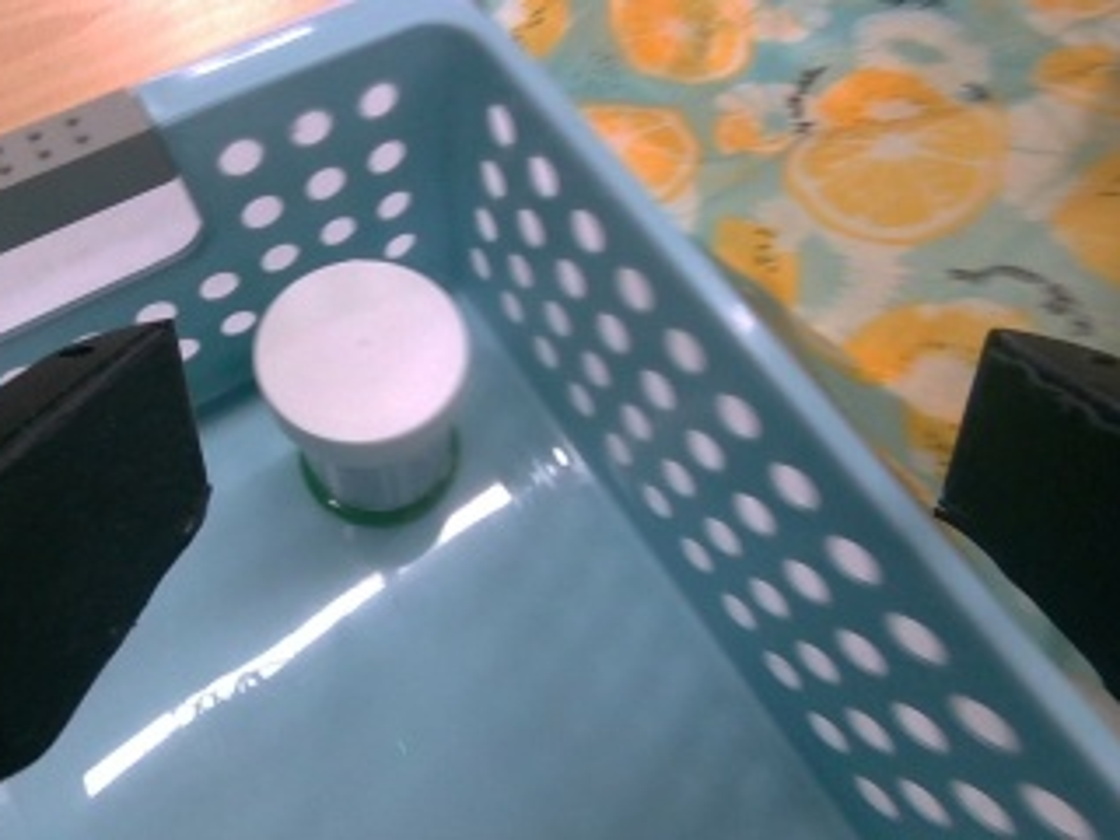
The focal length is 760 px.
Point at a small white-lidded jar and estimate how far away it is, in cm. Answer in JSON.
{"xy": [365, 376], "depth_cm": 14.4}
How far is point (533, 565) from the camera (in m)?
0.187
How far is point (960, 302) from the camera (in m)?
0.175
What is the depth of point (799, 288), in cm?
19.0
